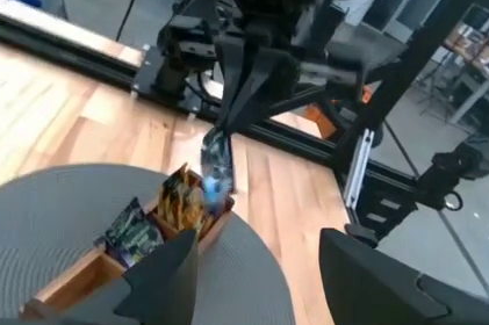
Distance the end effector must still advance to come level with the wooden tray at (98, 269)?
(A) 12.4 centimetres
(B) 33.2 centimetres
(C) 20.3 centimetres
(C) 20.3 centimetres
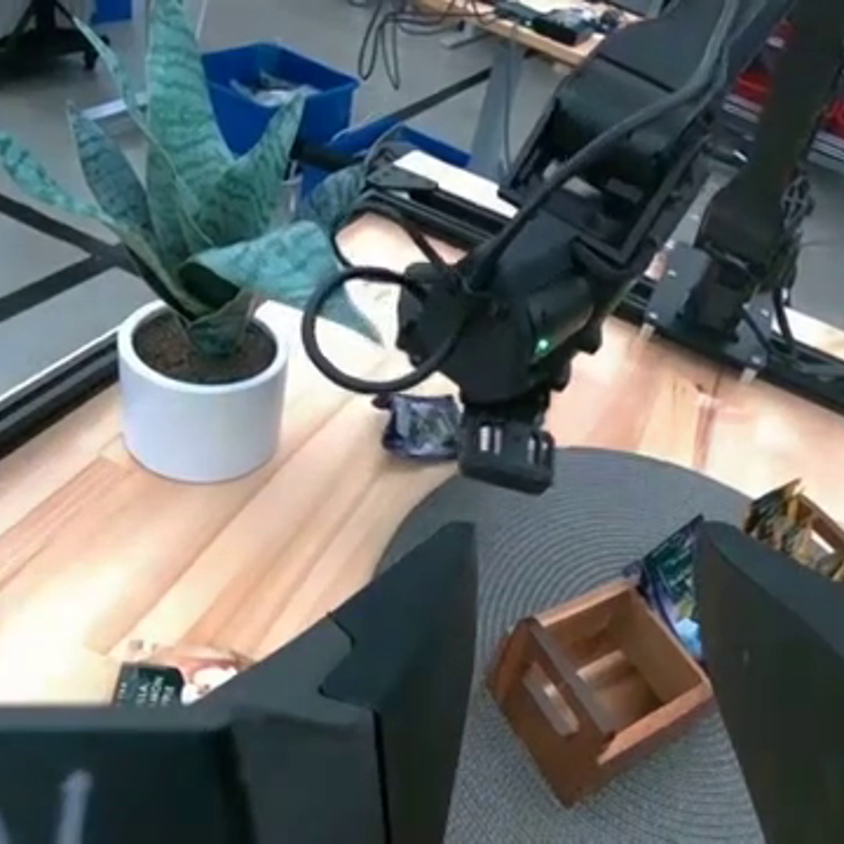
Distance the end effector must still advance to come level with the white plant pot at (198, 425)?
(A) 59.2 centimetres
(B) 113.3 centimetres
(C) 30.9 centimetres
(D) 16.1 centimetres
(C) 30.9 centimetres
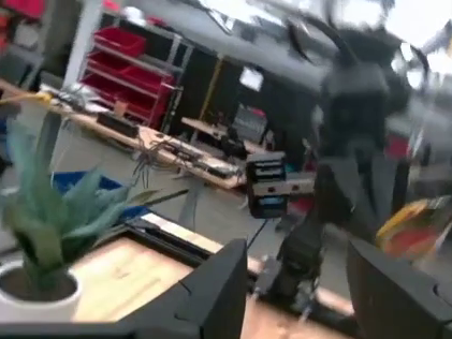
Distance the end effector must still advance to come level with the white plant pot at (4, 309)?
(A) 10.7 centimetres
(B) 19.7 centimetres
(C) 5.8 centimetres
(B) 19.7 centimetres
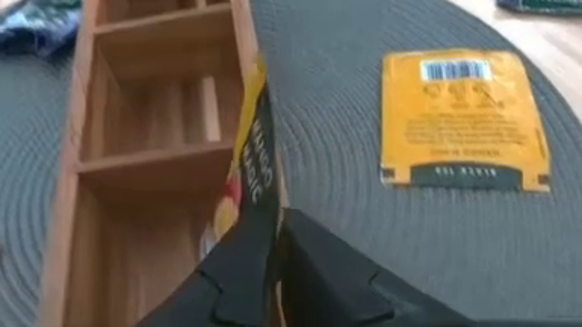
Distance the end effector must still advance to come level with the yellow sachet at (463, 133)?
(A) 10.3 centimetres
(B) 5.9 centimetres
(A) 10.3 centimetres
